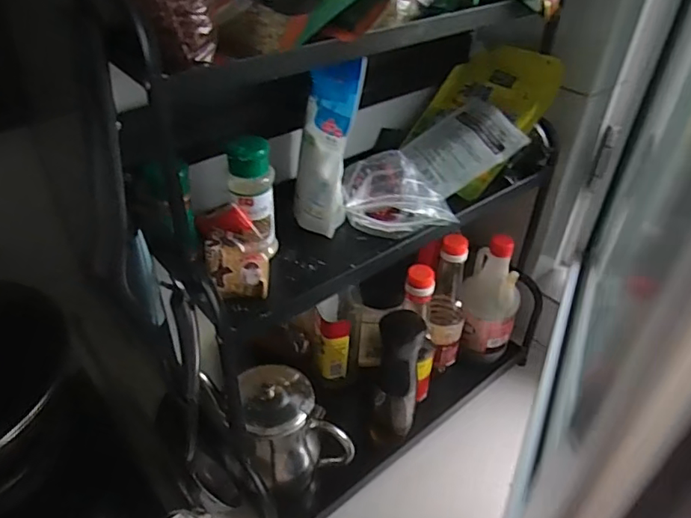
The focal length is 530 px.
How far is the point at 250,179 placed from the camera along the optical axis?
0.504 metres

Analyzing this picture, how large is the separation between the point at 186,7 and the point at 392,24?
18.9 cm

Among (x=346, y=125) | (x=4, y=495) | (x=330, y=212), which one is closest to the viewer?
(x=346, y=125)

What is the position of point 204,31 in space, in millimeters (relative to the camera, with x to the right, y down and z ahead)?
(-106, -171, 401)

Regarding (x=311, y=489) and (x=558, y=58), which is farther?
(x=311, y=489)

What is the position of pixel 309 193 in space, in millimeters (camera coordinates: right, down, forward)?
(-39, -72, 586)

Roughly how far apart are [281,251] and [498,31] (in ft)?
1.447

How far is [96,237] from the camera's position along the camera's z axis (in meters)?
0.507

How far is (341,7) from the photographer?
41.1cm

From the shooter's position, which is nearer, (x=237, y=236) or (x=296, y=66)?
(x=296, y=66)

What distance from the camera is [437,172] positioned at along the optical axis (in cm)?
63.0

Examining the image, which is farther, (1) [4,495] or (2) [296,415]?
(1) [4,495]

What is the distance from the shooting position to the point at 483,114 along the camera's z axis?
25.75 inches

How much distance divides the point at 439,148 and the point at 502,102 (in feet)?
0.373

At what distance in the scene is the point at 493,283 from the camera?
0.770 metres

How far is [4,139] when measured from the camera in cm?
91.5

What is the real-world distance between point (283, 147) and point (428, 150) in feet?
0.583

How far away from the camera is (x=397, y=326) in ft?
2.058

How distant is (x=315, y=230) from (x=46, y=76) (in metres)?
0.503

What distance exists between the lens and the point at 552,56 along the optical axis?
24.77 inches

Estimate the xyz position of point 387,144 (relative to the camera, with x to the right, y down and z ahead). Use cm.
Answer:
(5.8, -15.7, 72.8)

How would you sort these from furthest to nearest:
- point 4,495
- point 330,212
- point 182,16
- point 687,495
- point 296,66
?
1. point 4,495
2. point 330,212
3. point 296,66
4. point 182,16
5. point 687,495

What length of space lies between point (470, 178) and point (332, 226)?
0.171 metres
